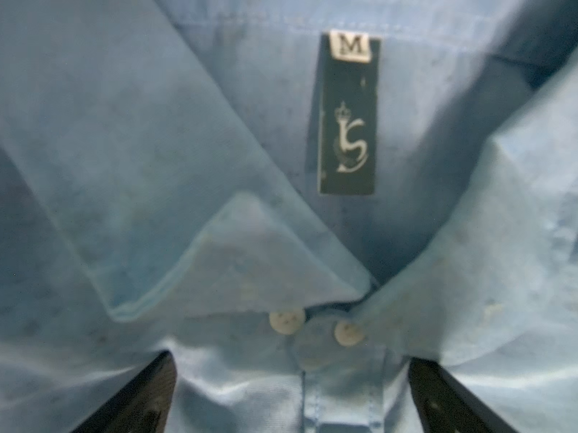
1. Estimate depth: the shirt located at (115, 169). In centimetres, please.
7.4
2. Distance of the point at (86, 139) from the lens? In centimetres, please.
7.2
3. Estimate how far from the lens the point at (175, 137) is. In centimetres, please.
7.4
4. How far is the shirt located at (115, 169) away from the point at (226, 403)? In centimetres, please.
8.7
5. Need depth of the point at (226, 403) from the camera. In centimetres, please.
9.1
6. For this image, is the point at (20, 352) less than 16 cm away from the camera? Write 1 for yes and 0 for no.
1
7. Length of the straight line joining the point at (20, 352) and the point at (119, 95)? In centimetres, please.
8.6
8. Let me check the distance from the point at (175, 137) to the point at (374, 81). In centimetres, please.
6.1
